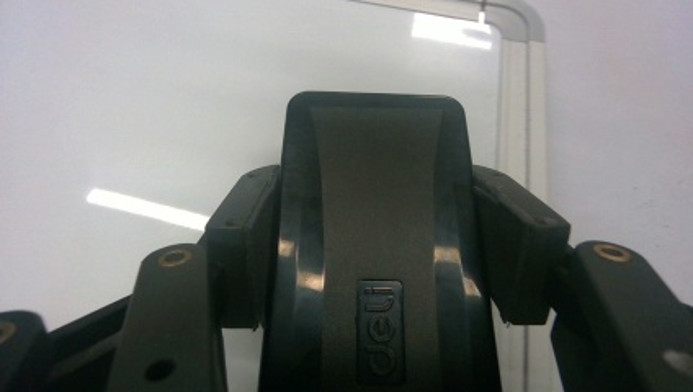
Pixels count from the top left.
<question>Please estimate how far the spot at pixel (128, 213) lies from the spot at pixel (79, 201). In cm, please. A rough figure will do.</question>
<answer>2</answer>
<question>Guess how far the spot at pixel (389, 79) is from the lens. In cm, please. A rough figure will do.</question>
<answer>15</answer>
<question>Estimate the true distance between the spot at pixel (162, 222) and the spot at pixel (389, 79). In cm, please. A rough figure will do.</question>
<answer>10</answer>
